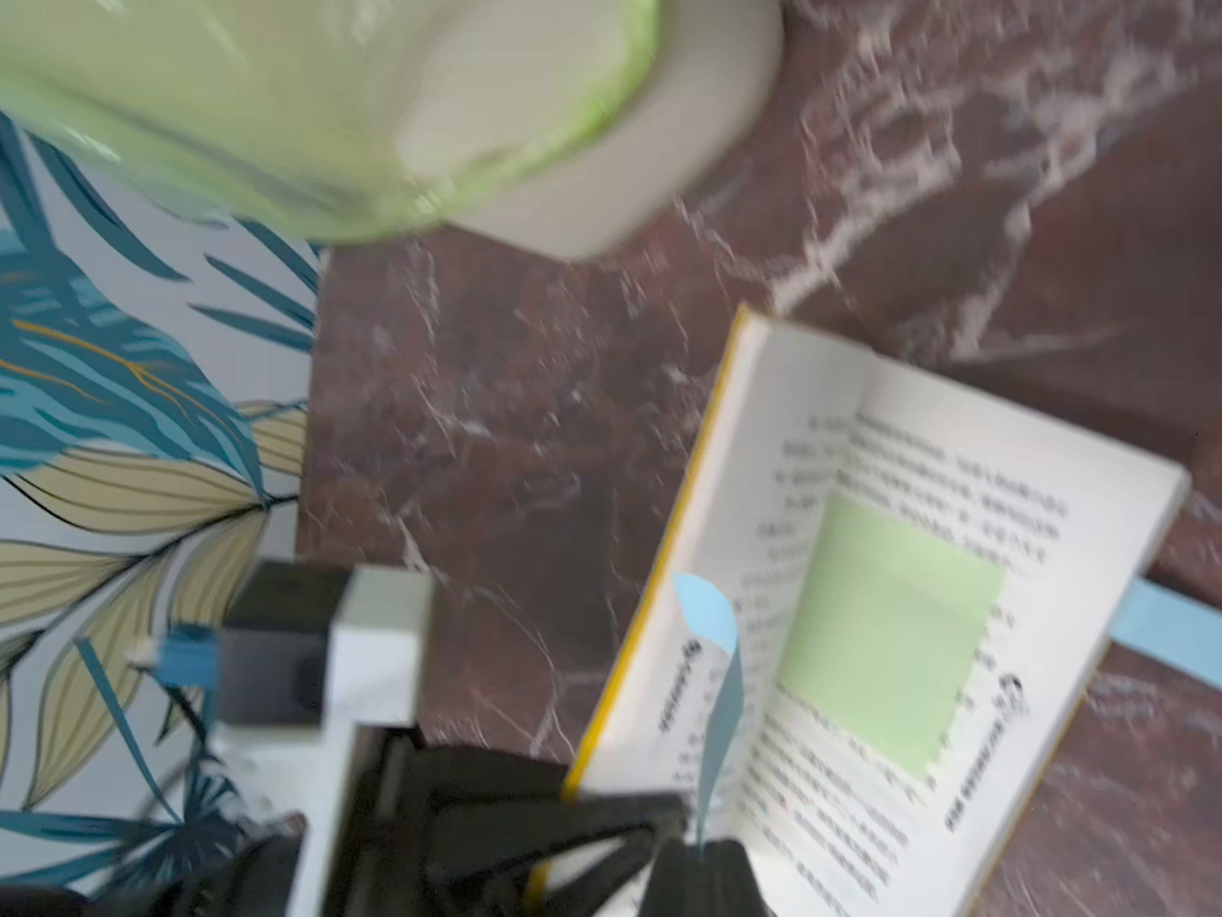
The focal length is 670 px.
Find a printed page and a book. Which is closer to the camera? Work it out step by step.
Printed page: pixel (788, 395), depth ≈ 19.9 cm
Book: pixel (927, 535), depth ≈ 24.8 cm
Comparison: 19.9 < 24.8
Answer: printed page
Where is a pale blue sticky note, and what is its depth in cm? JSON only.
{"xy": [1165, 627], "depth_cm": 21.1}
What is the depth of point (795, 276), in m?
0.308
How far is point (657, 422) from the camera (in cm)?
35.7
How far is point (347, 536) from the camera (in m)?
0.579
